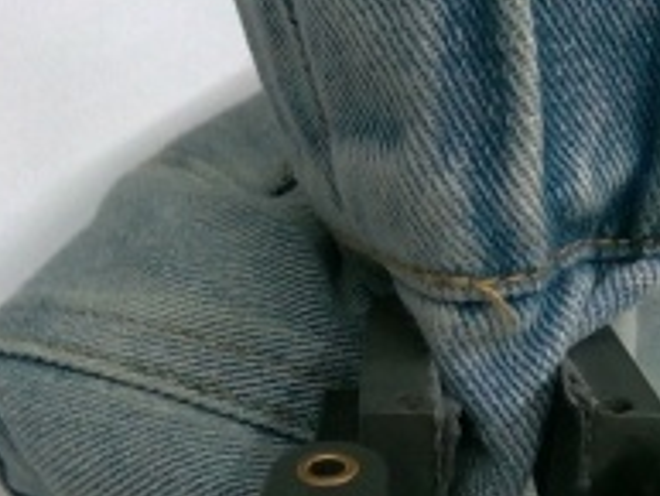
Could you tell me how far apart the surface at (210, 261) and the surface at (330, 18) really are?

3.3cm

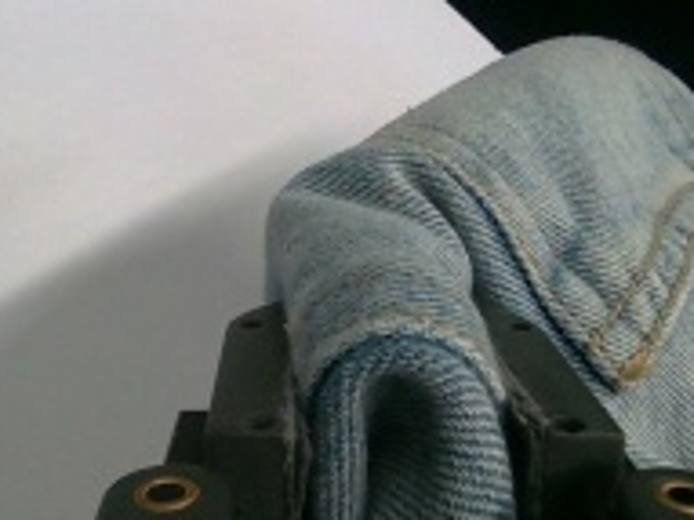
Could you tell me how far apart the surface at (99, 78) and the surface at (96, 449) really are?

13.3cm

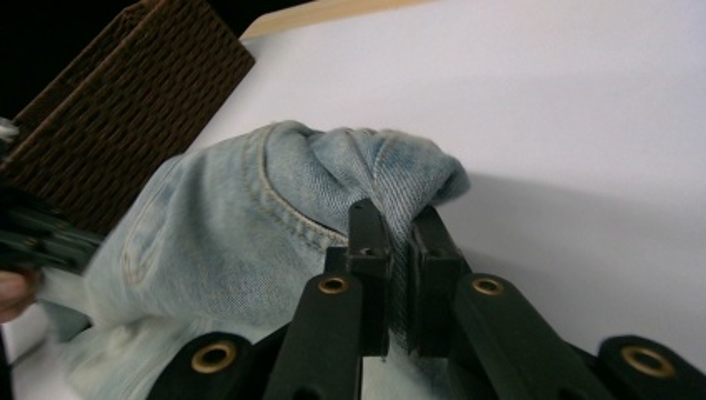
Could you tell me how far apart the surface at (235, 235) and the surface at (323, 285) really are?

10.4cm

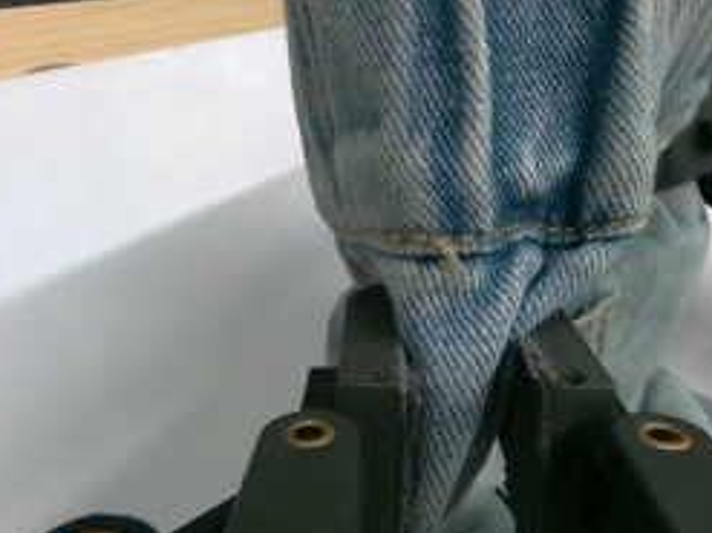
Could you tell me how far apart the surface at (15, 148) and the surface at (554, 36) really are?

23.1cm

